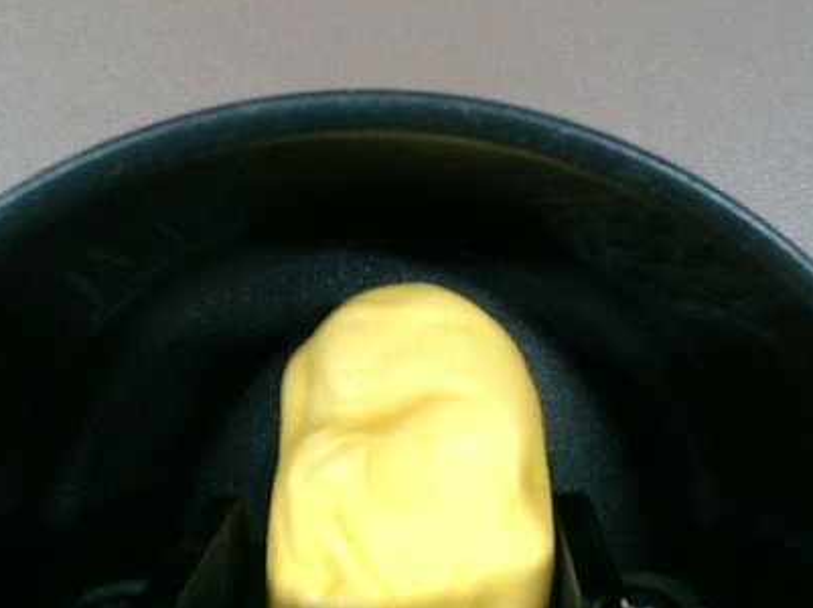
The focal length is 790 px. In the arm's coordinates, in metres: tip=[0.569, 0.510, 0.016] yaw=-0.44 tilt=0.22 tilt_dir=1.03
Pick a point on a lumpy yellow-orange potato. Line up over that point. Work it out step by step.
Lumpy yellow-orange potato: at (410, 513)
Going straight down, the gripper lands at: (397, 527)
Offset right in the picture ≈ 0.004 m
Offset up in the picture ≈ 0.012 m
Picture right, in the arm's axes = (cos(yaw), sin(yaw)) = (cos(-0.44), sin(-0.44)) = (0.905, -0.426)
Picture up, in the arm's axes = (-sin(yaw), cos(yaw)) = (0.426, 0.905)
Move = offset right · picture right + offset up · picture up = 0.004 · (0.905, -0.426) + 0.012 · (0.426, 0.905) = (0.009, 0.009) m
Goal = tip + move = (0.569, 0.510) + (0.009, 0.009) = (0.578, 0.519) m
Distance to move = √(0.009² + 0.009²) = 0.013 m
Lined up before moving (within 0.02 m)? 0.013 < 0.02, so yes
